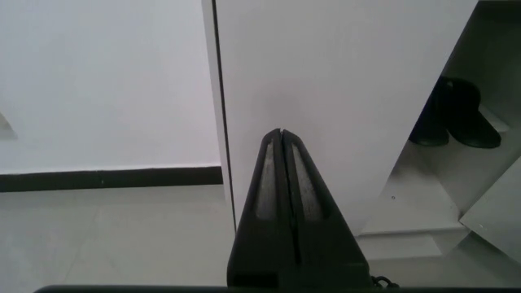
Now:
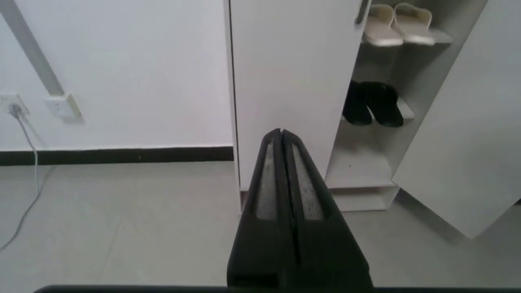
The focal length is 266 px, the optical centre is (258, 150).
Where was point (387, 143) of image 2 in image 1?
[448, 164]
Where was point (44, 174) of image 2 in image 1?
out of view
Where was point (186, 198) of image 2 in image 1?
[160, 242]
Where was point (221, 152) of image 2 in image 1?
[211, 174]
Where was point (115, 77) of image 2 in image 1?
[47, 72]
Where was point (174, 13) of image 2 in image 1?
out of view
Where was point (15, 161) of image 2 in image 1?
out of view
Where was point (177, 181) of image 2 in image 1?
[150, 216]
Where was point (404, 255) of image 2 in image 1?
out of view
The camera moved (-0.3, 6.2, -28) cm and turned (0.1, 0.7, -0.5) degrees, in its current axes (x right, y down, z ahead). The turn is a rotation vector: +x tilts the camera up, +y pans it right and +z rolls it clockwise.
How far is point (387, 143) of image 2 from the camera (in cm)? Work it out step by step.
In image 1: (448, 164)
Lens distortion: small
With the camera's turn undone = (448, 164) rotated by (-0.1, -0.7, 0.5) degrees = (443, 166)
Disparity in x = 443 - 387 = 56 px
Pixels from centre = 443 - 258 = 185 px
Depth = (focal length * move right - pixels from centre * move ahead) / disparity = (266 * (-0.3) - 185 * (-28)) / 56 = (-79.8 - (-5180)) / 56 = 5100.2 / 56 = 91.1 cm
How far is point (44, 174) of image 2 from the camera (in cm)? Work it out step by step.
In image 1: out of view, so can't triangulate
Depth ≈ 103.3 cm
